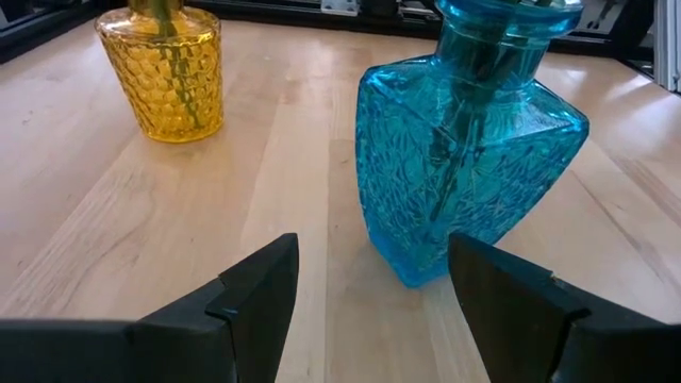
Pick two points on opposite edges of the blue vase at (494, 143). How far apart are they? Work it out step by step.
True size ≈ 8.3 cm
Edge pixels: (355, 143), (583, 143)
Size in pixels = 583 − 355 = 228 px
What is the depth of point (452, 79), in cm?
10.9
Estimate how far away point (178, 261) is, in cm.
17.3
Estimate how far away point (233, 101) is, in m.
0.303
